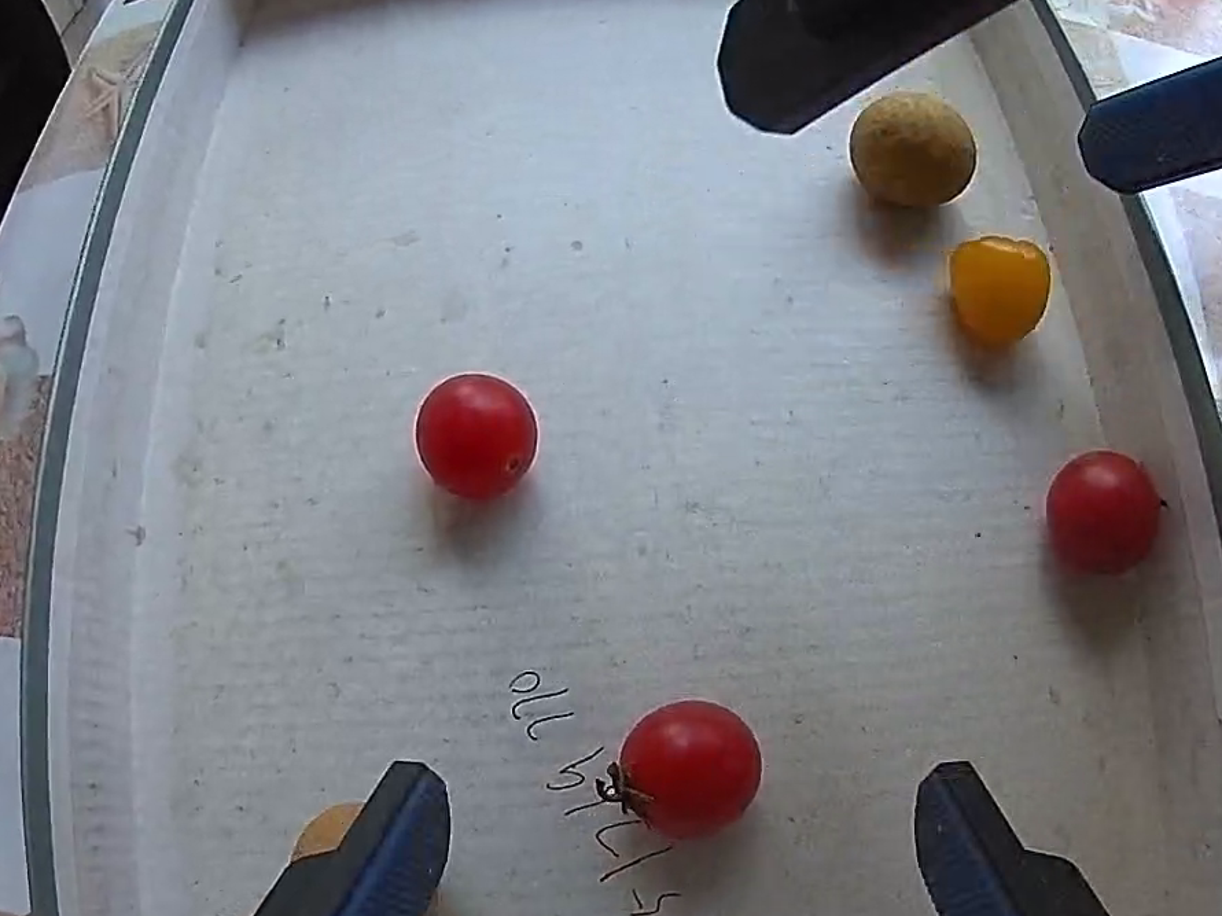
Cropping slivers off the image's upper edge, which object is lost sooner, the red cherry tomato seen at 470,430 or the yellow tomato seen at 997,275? the yellow tomato
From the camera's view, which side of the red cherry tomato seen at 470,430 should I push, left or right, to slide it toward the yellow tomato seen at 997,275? left
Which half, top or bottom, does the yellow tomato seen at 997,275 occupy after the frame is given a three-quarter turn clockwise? top
